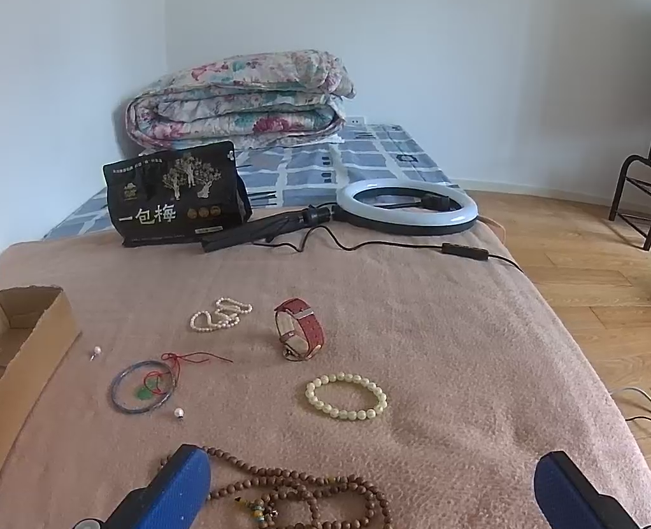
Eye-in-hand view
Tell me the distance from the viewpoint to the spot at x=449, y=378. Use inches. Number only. 13
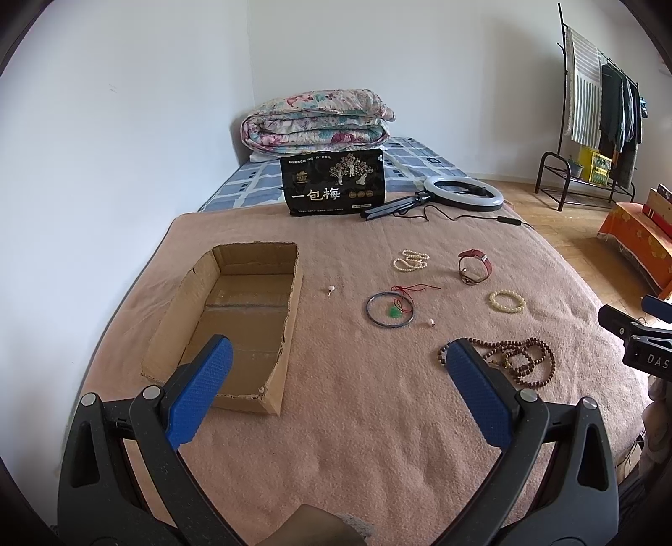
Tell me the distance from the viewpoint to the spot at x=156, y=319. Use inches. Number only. 14
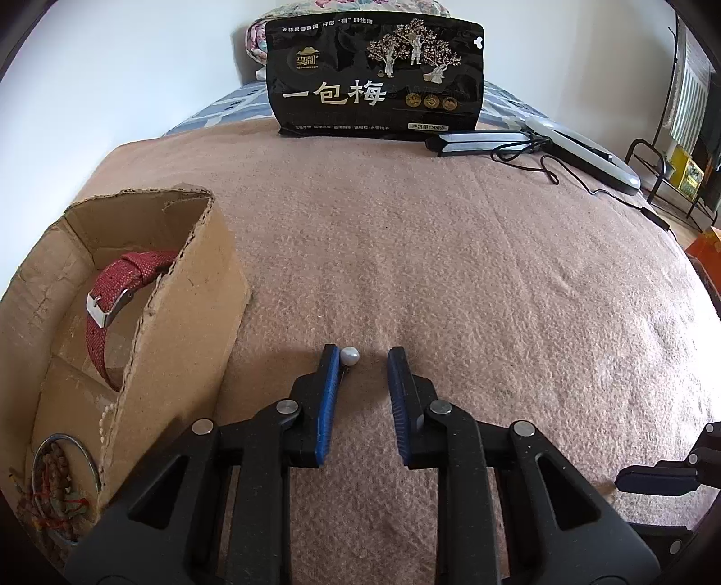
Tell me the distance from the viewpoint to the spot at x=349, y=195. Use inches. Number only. 8
